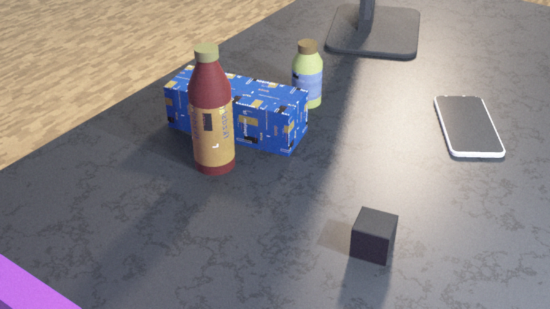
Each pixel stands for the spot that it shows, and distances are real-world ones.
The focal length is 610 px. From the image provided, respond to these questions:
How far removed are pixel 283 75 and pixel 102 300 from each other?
537mm

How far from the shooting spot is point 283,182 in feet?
2.680

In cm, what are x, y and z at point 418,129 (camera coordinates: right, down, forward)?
(21.6, -3.8, 91.9)

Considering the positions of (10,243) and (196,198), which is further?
(196,198)

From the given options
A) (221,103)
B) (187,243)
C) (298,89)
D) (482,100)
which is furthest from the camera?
(482,100)

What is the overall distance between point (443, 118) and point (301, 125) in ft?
0.733

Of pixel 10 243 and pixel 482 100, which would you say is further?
pixel 482 100

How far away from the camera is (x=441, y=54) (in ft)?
3.668

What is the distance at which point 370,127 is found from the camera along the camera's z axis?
0.924m

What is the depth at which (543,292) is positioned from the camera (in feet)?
2.165

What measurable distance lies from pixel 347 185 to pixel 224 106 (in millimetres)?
194

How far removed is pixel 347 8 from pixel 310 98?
39.1 centimetres

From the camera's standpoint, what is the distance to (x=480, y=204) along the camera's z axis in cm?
77.8

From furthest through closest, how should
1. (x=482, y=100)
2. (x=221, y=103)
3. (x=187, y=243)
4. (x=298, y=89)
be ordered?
(x=482, y=100)
(x=298, y=89)
(x=221, y=103)
(x=187, y=243)

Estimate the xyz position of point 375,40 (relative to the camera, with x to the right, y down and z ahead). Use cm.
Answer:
(18.9, -21.5, 114.5)

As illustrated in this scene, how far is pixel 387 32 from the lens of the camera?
3.848 feet

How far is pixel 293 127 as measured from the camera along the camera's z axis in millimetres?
850

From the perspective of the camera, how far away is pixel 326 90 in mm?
1014

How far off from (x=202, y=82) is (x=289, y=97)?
151mm

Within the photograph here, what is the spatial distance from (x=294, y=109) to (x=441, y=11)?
1.952ft

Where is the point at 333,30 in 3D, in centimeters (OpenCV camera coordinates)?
(11.3, -23.9, 117.9)

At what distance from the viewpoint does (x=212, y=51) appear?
29.15 inches

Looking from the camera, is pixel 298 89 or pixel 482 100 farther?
pixel 482 100
